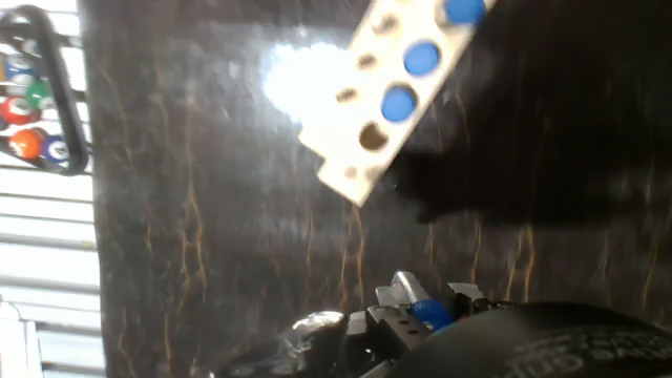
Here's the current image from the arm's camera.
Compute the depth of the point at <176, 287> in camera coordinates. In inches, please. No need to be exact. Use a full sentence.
From the viewpoint of this photo, the point at <176, 287> is 17 in away.
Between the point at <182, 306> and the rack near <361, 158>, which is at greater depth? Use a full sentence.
Of the two, the point at <182, 306> and the rack near <361, 158>, the farther is the point at <182, 306>.
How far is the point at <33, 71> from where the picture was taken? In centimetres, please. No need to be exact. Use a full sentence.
The point at <33, 71> appears at a camera distance of 39 cm.
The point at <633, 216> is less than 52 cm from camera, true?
yes
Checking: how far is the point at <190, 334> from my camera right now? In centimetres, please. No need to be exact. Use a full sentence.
The point at <190, 334> is at a depth of 45 cm.
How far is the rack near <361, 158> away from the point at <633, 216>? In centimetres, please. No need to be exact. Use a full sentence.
Going straight from the rack near <361, 158> to the point at <633, 216> covers 25 cm.
